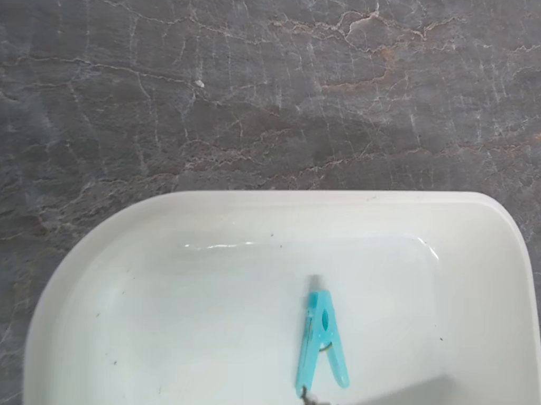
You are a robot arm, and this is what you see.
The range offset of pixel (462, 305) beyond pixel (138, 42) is 3.2 cm.
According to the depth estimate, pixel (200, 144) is 20.1 cm from the camera.
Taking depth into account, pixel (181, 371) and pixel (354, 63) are 20.9 cm apart.
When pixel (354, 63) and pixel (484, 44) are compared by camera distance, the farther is pixel (484, 44).
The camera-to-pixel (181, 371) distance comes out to 17.7 cm.
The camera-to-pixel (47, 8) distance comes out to 18.6 cm.
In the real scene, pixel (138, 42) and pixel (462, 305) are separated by 24.9 cm, point to point.
